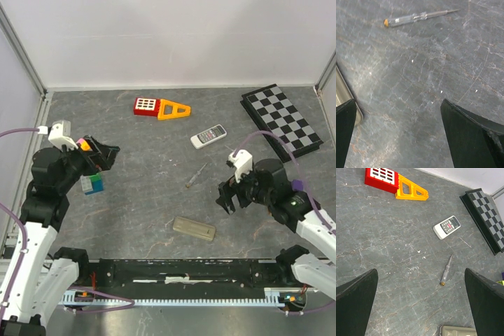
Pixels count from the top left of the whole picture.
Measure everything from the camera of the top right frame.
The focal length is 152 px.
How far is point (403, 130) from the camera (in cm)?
25.9
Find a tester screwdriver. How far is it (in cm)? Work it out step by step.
Location: (416, 16)
Edge pixels: (383, 23), (446, 13)
Span in the image = sqrt((446 - 383)^2 + (23 - 13)^2) = 64 px
True span ≈ 11.1 cm
Depth = focal length * true span / span in the image = 152 * 11.1 / 64 = 26.4 cm
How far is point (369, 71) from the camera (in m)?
0.269
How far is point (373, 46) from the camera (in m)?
0.271
